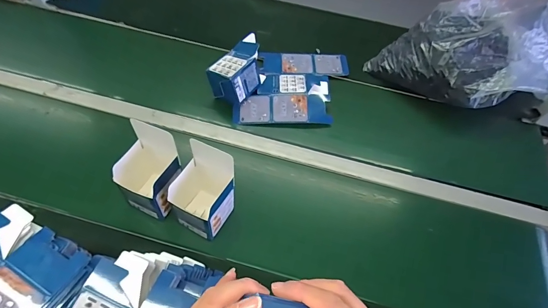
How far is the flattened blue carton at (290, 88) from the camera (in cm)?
81.7
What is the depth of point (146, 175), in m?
0.559
